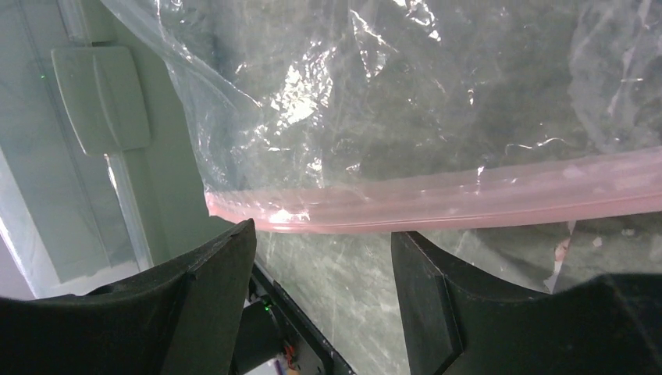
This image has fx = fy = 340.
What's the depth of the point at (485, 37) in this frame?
Roughly 12.4 centimetres.

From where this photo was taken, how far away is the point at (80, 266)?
Roughly 35.5 centimetres from the viewpoint.

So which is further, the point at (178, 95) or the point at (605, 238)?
The point at (178, 95), it's more distant.

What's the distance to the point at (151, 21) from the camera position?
The point at (151, 21) sits about 29.0 centimetres away.

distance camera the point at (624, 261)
That's 10.5 centimetres.

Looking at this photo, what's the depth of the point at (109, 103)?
Depth: 28.7 centimetres.

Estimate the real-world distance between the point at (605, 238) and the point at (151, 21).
Best guess: 34.5 centimetres.

